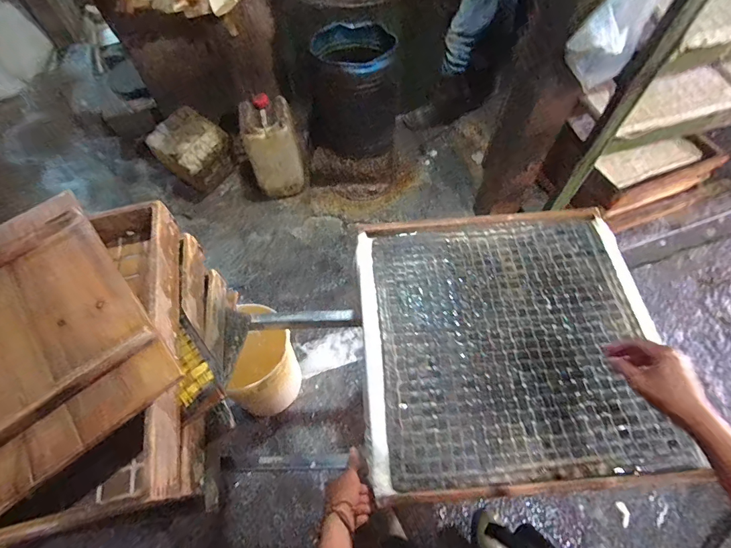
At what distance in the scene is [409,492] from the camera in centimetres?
61.1

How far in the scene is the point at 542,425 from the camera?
0.666m

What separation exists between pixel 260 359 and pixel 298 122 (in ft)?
4.663

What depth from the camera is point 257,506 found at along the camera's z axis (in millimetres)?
1292

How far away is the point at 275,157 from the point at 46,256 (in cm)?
118.5

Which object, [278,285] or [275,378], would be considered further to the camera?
[278,285]

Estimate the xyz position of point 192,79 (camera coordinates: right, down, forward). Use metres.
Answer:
(-0.860, -0.967, 1.919)

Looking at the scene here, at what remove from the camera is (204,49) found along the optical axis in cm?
180.5

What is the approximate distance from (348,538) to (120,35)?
2.113 metres

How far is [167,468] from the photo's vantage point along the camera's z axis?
1.892ft

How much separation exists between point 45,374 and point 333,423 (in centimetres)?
99.4

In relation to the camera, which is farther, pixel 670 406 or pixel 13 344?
pixel 13 344

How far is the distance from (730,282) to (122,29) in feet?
9.560

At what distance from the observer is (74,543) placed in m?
1.191

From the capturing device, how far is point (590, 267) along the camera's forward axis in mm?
803

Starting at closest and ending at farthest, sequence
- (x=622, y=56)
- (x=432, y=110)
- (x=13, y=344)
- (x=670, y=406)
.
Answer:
(x=670, y=406) → (x=13, y=344) → (x=622, y=56) → (x=432, y=110)

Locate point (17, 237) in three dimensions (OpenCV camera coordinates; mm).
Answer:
(-643, -68, 716)

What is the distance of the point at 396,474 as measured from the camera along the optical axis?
0.624 metres

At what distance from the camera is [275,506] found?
129.7 cm

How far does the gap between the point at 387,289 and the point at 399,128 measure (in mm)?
1636

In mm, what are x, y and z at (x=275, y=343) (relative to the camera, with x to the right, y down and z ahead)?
(-299, 230, 1284)

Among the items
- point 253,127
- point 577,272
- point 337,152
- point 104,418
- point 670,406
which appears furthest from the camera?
point 337,152

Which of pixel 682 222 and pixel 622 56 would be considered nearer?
pixel 622 56
